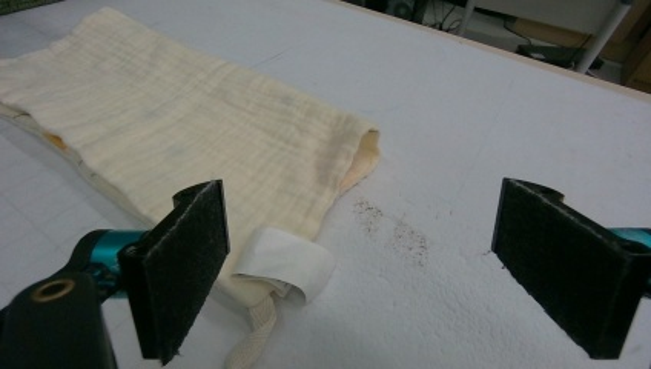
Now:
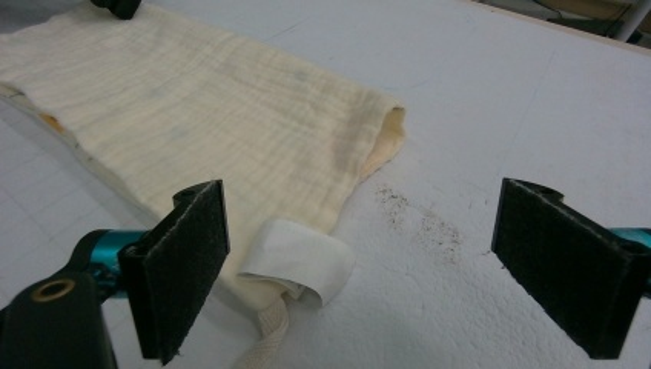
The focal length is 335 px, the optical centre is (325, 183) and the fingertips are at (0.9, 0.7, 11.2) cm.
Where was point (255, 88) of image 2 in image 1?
[245, 111]
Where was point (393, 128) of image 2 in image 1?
[369, 148]
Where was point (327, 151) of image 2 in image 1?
[311, 168]
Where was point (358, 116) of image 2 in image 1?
[338, 137]
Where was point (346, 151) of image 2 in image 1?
[327, 168]
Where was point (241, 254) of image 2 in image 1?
[234, 258]
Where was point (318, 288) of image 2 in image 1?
[303, 286]
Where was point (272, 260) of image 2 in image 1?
[262, 262]
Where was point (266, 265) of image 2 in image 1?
[257, 266]
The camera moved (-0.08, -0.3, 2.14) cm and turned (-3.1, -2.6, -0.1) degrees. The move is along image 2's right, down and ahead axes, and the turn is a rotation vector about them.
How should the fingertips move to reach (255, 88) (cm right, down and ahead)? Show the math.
Match in image 1: (245, 111)
Lens distortion: small
With the camera's turn undone = (245, 111) rotated by (3.1, 2.6, 0.1) degrees = (260, 92)
Shift in x = 260 − 255 = 5 px, too small to triangulate
Estimated depth ≈ 22.1 cm
Right of the camera = (x − centre x) × depth / focal length = (255 − 325) × 22.1 / 335 = -4.6 cm
Down from the camera = (y − centre y) × depth / focal length = (88 − 183) × 22.1 / 335 = -6.3 cm
Offset = (right, down, depth) − fingertips = (-4.6, -6.3, 22.1) − (0.9, 0.7, 11.2) = (-5.5, -7.0, 10.9) cm
If I closed now, would that point be between the fingertips? no
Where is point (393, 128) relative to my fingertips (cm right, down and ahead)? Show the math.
Match in image 1: (369, 148)
Lens distortion: small
With the camera's turn undone = (369, 148) rotated by (3.1, 2.6, 0.1) degrees = (385, 129)
Shift in x = 385 − 393 = -8 px, too small to triangulate
Estimated depth ≈ 19.5 cm
Right of the camera = (x − centre x) × depth / focal length = (393 − 325) × 19.5 / 335 = 4.0 cm
Down from the camera = (y − centre y) × depth / focal length = (128 − 183) × 19.5 / 335 = -3.2 cm
Offset = (right, down, depth) − fingertips = (4.0, -3.2, 19.5) − (0.9, 0.7, 11.2) = (3.1, -3.9, 8.3) cm
If I closed now, would that point be between the fingertips? no
